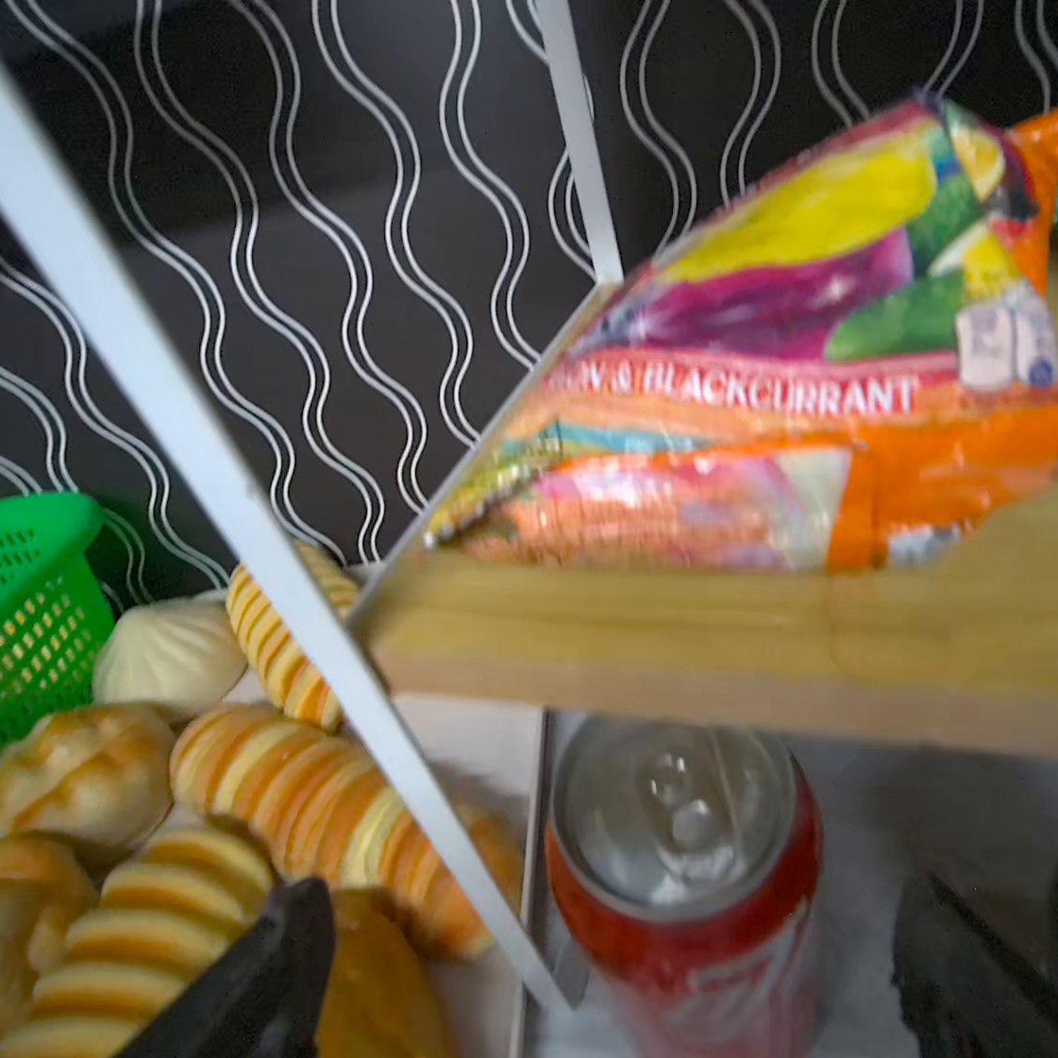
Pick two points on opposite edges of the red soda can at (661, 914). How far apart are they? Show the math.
Actual size ~ 5.4 cm
Edges: (561, 911), (816, 920)
Apparent size = sqrt((816 - 561)**2 + (920 - 911)**2) = 255 px
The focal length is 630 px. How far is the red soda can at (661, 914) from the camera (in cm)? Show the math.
Depth = focal length * actual size / apparent size = 630 * 5.4 / 255 = 13.3 cm
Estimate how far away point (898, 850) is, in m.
0.232
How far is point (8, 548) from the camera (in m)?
0.385
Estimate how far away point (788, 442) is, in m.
0.099
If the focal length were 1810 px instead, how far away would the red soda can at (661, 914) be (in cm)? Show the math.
Depth = focal length * actual size / apparent size = 1810 * 5.4 / 255 = 38.3 cm
